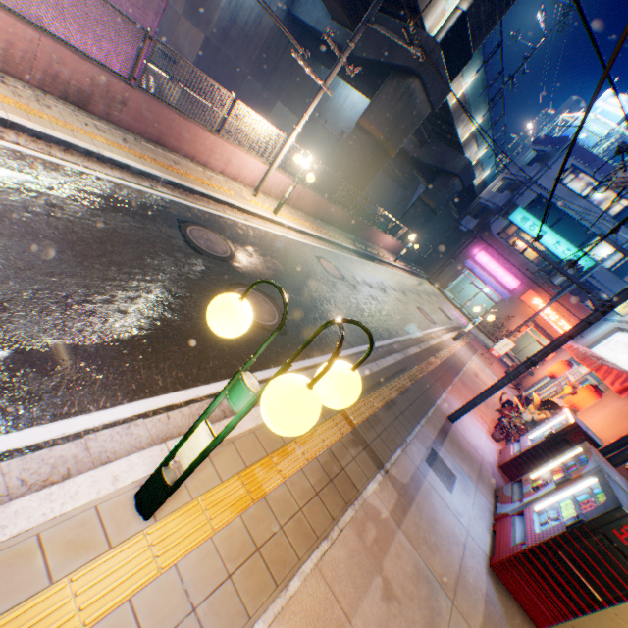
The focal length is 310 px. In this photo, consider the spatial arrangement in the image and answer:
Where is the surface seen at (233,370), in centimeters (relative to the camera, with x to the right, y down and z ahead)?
(-120, 84, 467)

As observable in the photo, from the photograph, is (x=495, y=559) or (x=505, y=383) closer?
(x=495, y=559)

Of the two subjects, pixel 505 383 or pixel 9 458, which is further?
pixel 505 383

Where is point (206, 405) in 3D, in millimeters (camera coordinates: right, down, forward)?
(-1338, 1142, 3910)

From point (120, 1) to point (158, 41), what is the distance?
1.71m

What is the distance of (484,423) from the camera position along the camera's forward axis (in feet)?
31.8

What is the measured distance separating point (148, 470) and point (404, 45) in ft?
36.7

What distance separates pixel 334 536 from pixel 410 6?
19880 mm

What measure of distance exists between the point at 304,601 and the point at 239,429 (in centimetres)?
171

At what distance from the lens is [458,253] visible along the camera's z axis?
3072 cm

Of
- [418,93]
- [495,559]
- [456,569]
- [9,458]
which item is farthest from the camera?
[418,93]

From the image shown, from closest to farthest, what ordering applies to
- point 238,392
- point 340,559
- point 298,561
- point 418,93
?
point 238,392 → point 298,561 → point 340,559 → point 418,93

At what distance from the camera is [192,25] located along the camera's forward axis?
1758 centimetres

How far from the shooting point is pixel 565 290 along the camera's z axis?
754 inches

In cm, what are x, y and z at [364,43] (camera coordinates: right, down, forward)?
(258, -1382, 1605)

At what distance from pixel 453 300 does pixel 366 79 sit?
2115cm

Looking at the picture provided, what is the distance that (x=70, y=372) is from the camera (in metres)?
3.17

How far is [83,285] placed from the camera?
4.06m

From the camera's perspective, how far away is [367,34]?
16.0 meters

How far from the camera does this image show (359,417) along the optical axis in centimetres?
552

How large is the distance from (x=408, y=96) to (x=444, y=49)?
2357 mm

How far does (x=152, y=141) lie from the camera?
8711 mm

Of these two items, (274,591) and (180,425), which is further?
(180,425)
